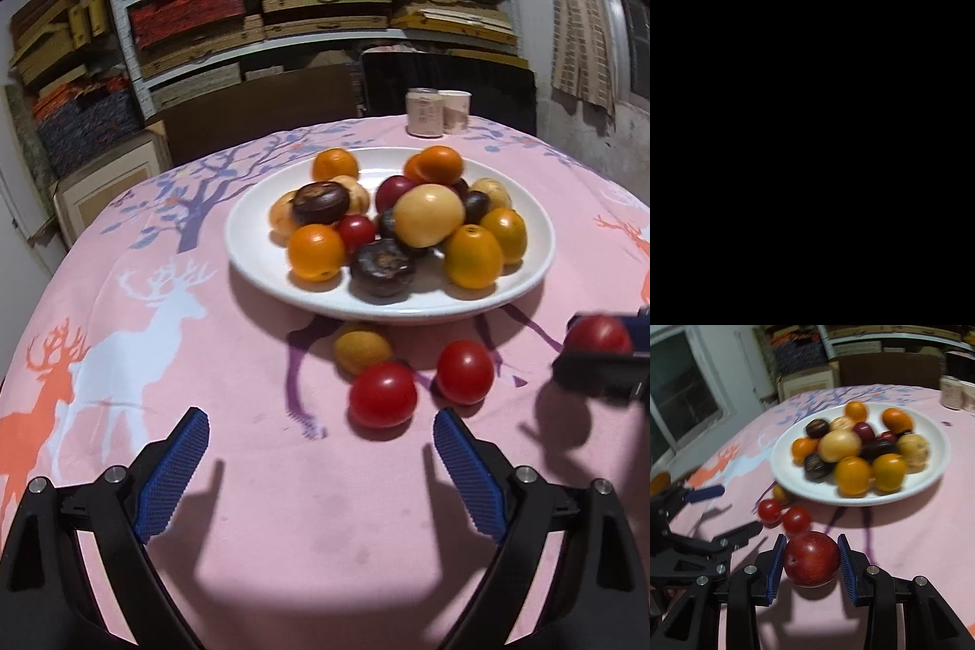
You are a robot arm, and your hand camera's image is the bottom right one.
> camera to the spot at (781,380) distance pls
1.379 m.
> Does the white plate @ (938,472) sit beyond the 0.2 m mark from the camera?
No.
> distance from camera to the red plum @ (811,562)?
0.093 m.
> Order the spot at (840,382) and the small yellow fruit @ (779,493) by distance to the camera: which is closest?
The small yellow fruit @ (779,493).
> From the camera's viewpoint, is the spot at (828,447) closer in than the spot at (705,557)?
No.
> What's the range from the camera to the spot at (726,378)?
1.059 m.
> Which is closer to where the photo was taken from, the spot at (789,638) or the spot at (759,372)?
The spot at (789,638).
